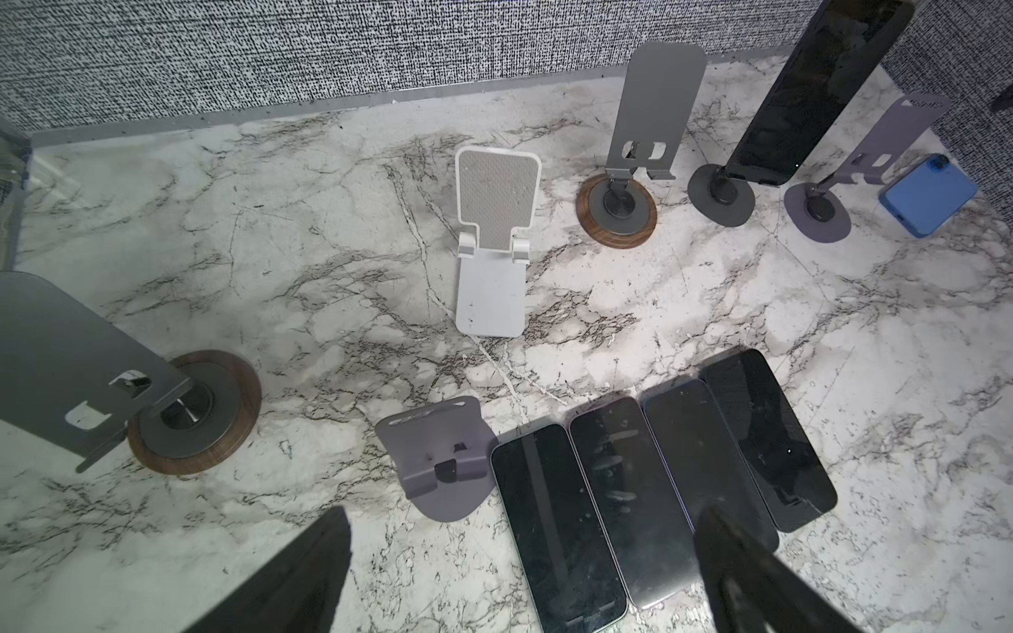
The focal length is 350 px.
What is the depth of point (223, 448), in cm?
28.3
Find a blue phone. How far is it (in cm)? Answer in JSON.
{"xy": [930, 194], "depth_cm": 46.9}
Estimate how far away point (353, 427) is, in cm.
30.4
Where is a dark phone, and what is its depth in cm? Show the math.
Pixel: (649, 533)
Edges: (600, 515), (674, 488)
Size in pixels = √((674 − 600)² + (515 − 488)²) = 79 px
Real size ≈ 6.9 cm
Depth = focal length × real size ÷ size in pixels = 350 × 6.9 ÷ 79 = 30.6 cm
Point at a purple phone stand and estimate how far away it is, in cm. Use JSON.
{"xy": [438, 440], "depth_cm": 23.0}
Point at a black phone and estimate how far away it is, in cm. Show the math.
Pixel: (575, 583)
Edges: (517, 546), (598, 519)
Size in pixels = √((598 − 517)² + (546 − 519)²) = 85 px
Real size ≈ 6.9 cm
Depth = focal length × real size ÷ size in pixels = 350 × 6.9 ÷ 85 = 28.4 cm
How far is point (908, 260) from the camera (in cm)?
43.5
